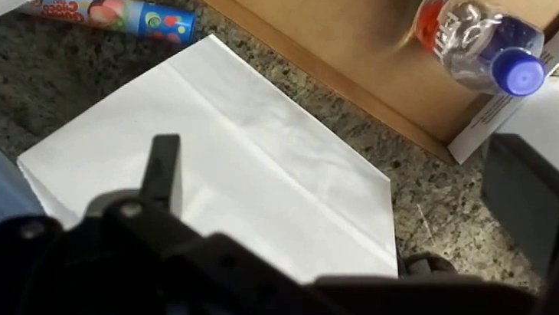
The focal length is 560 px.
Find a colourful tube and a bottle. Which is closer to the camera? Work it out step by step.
Colourful tube: at (94, 9), depth ≈ 54.8 cm
Bottle: at (482, 42), depth ≈ 42.8 cm
Compare the depths: 42.8 < 54.8
Closer: bottle
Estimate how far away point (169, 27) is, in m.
0.55
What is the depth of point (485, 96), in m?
0.58
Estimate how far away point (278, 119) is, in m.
0.49
